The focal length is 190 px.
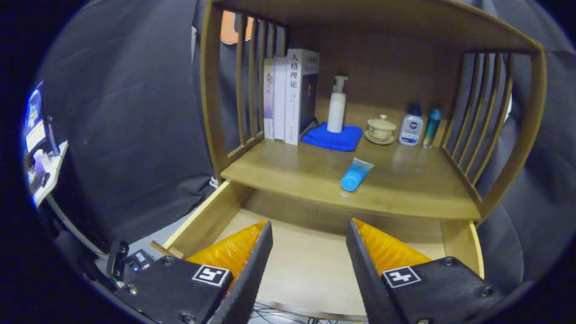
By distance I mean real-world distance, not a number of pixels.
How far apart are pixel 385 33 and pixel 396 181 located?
439 mm

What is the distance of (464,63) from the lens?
28.2cm

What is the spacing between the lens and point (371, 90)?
466mm

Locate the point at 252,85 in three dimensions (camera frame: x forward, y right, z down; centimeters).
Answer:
(40.6, -8.6, -19.6)

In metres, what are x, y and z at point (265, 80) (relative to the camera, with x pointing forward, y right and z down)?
(0.417, -0.058, -0.216)

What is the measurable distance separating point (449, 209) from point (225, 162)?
0.443 metres

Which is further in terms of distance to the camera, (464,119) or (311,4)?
(464,119)

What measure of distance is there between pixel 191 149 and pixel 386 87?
116.8cm

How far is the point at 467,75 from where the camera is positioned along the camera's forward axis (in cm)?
28.9

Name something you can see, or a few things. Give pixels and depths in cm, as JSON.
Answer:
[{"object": "blue tube", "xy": [356, 174], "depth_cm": 34.4}, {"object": "pulled-out drawer", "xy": [207, 216], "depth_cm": 32.1}, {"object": "saucer", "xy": [382, 143], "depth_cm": 47.2}, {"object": "countertop", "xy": [406, 193], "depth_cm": 30.8}]

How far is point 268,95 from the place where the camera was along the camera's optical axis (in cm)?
43.6

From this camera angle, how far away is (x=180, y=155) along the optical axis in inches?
43.62

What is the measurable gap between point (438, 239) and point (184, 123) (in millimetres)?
1306

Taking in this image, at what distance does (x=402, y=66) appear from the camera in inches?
15.41

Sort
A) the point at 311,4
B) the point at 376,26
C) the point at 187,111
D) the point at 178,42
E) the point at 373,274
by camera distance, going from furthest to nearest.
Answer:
1. the point at 187,111
2. the point at 178,42
3. the point at 376,26
4. the point at 311,4
5. the point at 373,274

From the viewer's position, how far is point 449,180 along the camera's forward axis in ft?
1.044

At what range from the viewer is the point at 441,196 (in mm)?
282

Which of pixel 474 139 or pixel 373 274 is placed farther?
pixel 474 139
